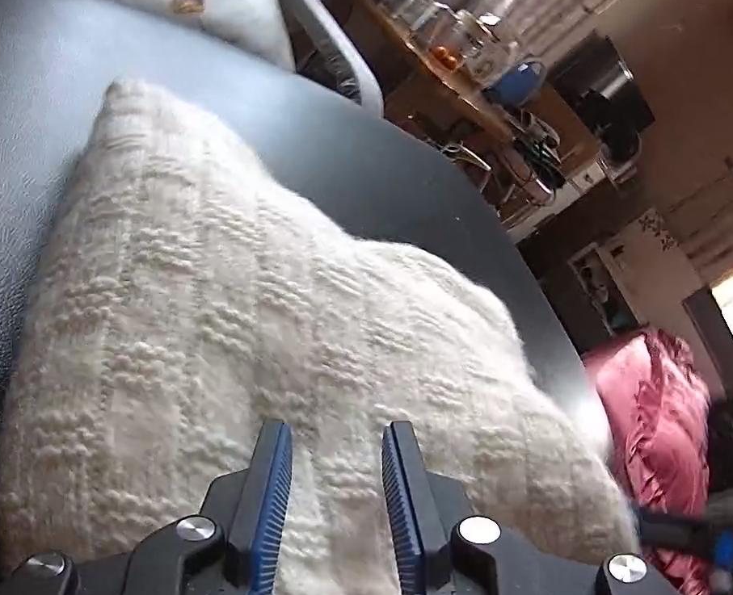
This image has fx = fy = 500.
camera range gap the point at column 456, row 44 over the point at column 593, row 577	119 cm
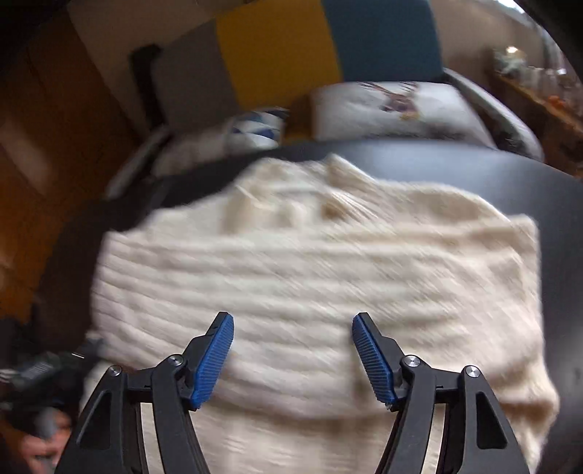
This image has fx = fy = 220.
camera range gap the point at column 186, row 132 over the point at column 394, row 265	66 cm
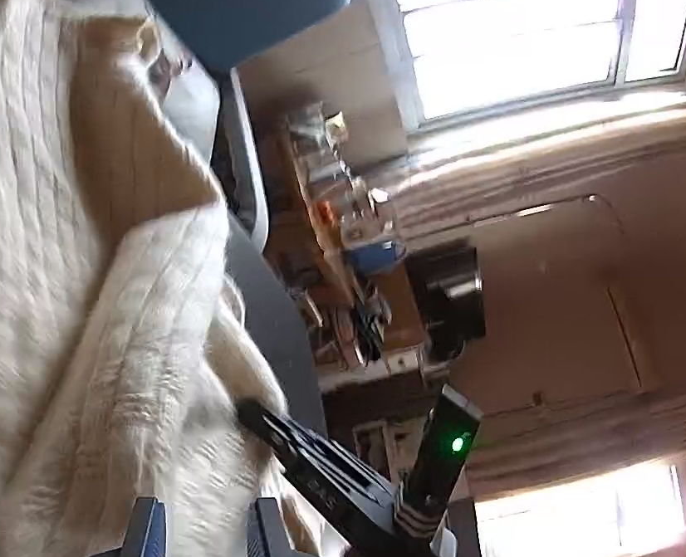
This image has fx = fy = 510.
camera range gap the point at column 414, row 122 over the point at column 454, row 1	36 cm
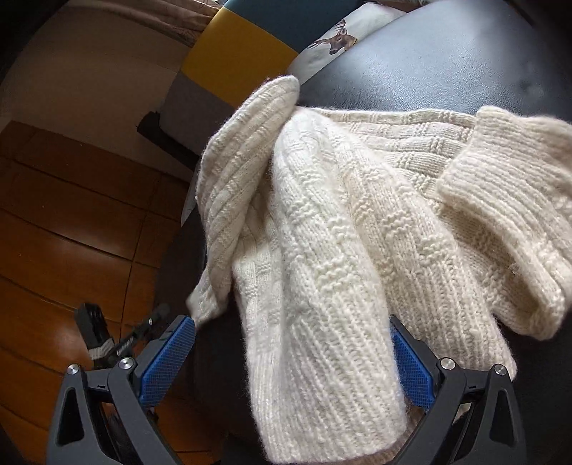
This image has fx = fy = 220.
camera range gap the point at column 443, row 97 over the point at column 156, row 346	8 cm
